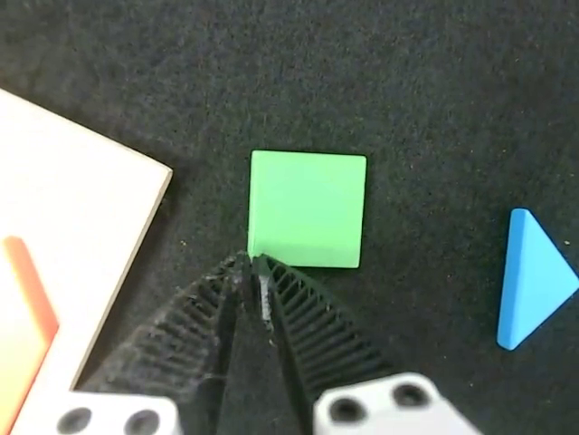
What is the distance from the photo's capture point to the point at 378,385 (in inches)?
3.12

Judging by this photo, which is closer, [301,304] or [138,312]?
[301,304]

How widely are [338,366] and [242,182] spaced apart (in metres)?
0.07

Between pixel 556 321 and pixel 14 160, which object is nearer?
pixel 14 160

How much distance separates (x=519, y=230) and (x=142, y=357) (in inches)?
4.86

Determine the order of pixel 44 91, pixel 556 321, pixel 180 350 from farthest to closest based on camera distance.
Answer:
pixel 556 321, pixel 44 91, pixel 180 350

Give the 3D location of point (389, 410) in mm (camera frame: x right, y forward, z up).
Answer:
(19, 74, -36)

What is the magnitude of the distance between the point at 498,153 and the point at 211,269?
0.10 m

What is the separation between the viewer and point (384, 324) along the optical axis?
0.474 feet

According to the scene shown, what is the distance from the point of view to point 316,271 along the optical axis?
0.14 m

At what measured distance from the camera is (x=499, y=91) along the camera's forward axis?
0.455 feet

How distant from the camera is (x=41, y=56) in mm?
125

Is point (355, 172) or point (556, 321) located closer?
point (355, 172)

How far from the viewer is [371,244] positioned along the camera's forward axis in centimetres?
14.1

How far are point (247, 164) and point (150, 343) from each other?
64 millimetres

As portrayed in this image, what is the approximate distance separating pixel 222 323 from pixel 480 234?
0.10 metres

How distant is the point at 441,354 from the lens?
5.81 inches

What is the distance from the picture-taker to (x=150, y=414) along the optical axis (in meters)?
0.07

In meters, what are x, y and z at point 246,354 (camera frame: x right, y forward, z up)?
(-0.013, 0.141, -0.049)

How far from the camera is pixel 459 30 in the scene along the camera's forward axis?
135 mm

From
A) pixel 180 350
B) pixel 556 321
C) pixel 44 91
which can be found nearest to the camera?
pixel 180 350

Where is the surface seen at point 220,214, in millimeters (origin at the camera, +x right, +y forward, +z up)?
(-21, 135, -1)

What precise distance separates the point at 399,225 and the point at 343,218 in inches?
0.91
